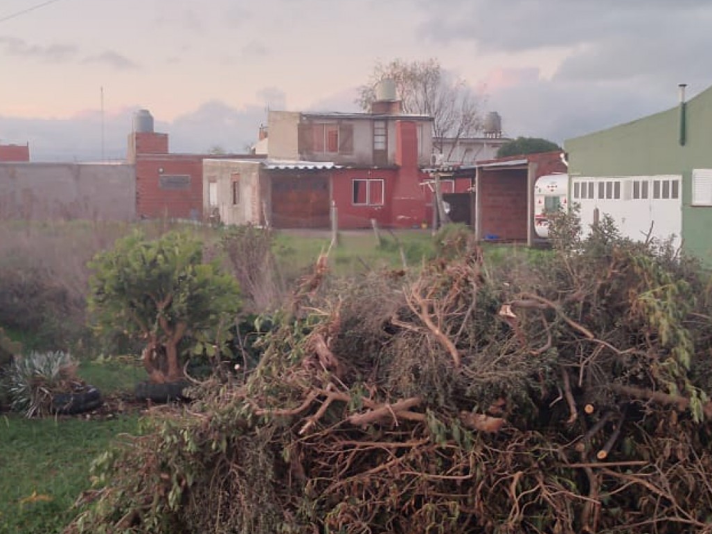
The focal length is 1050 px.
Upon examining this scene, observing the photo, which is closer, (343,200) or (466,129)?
(343,200)

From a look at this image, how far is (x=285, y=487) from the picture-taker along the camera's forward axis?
14.8ft

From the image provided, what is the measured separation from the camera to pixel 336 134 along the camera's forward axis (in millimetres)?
43060

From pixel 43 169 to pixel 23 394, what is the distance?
3798 centimetres

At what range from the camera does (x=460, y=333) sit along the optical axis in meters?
4.70

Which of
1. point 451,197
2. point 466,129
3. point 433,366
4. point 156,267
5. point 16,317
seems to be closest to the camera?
point 433,366

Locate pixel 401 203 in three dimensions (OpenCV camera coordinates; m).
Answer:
(1.79, -2.52, 42.18)

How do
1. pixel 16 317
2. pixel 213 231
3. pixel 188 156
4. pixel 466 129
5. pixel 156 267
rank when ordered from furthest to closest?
pixel 466 129 > pixel 188 156 > pixel 213 231 > pixel 16 317 > pixel 156 267

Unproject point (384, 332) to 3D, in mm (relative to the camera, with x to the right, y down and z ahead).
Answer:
(131, 305, 4895)

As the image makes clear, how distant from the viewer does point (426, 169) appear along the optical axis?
41.8m

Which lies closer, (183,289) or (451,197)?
(183,289)

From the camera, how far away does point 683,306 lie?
4875mm

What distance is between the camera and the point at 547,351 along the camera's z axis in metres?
4.57

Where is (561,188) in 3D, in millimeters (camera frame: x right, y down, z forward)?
(5674, -2177, 29575)

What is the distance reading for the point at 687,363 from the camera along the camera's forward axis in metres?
4.48

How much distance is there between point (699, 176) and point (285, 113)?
923 inches

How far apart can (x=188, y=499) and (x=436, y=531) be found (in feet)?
3.59

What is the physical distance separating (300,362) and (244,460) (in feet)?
1.82

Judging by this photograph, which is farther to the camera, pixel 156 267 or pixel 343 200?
pixel 343 200

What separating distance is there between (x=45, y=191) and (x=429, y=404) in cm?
4199

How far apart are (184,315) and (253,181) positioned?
31851 millimetres

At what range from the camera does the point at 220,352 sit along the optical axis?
24.6ft

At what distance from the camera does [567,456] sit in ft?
15.0
